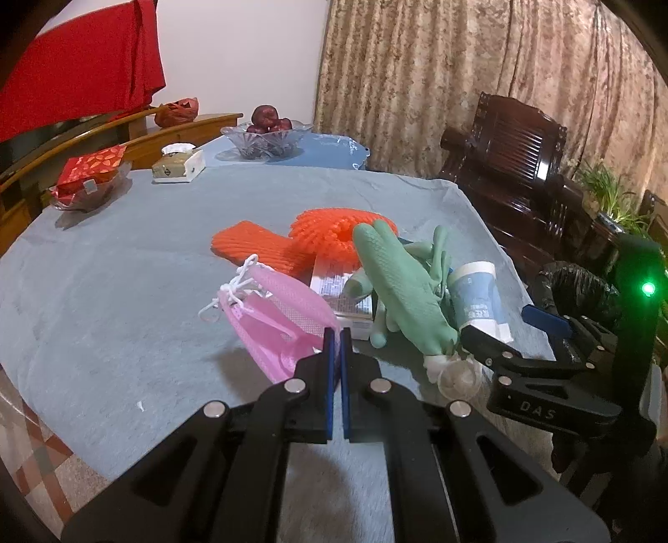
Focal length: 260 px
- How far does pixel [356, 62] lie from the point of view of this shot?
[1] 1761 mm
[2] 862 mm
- [1]
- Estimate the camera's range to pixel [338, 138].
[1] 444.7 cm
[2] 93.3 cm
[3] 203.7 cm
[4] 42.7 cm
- [2]
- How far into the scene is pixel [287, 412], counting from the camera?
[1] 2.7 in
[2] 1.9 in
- [1]
